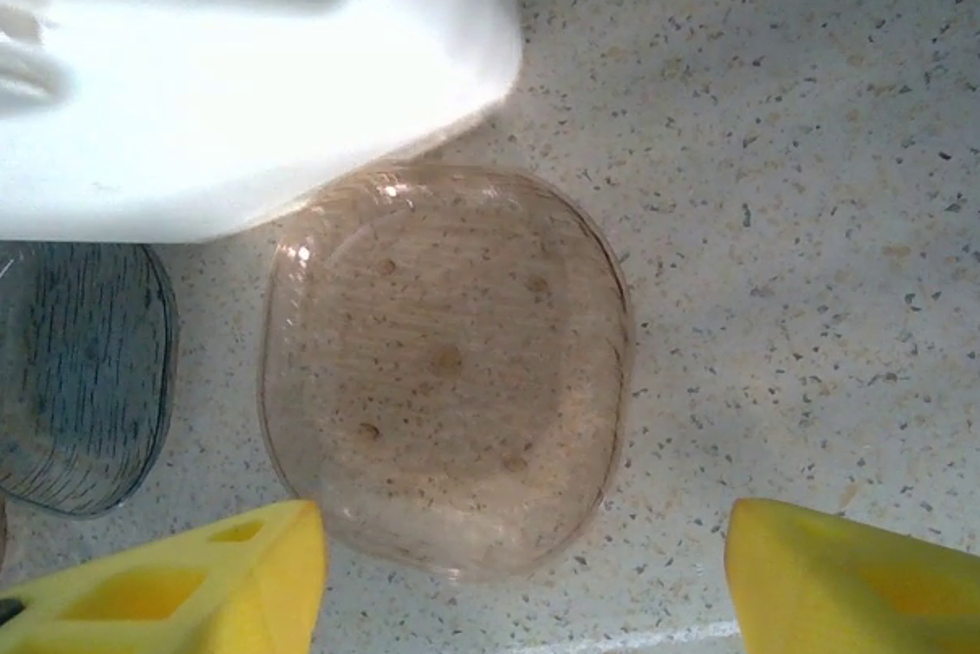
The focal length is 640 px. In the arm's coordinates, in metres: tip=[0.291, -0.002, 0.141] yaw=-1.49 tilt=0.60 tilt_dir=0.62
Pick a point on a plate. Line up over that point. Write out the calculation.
Plate: pixel (448, 370)
Where the gripper would land: (650, 411)
Offset right in the picture ≈ -0.076 m
Offset up in the picture ≈ 0.013 m
Picture right, in the arm's axes = (cos(yaw), sin(yaw)) = (cos(-1.49), sin(-1.49)) = (0.081, -0.997)
Picture up, in the arm's axes = (-sin(yaw), cos(yaw)) = (0.997, 0.081)
Move = offset right × picture right + offset up × picture up = -0.076 × (0.081, -0.997) + 0.013 × (0.997, 0.081) = (0.007, 0.077) m
Goal = tip + move = (0.291, -0.002) + (0.007, 0.077) = (0.298, 0.075) m
Length of the move = √(0.007² + 0.077²) = 0.077 m
Lined up before the move (within 0.02 m)? 0.077 ≥ 0.02, so no
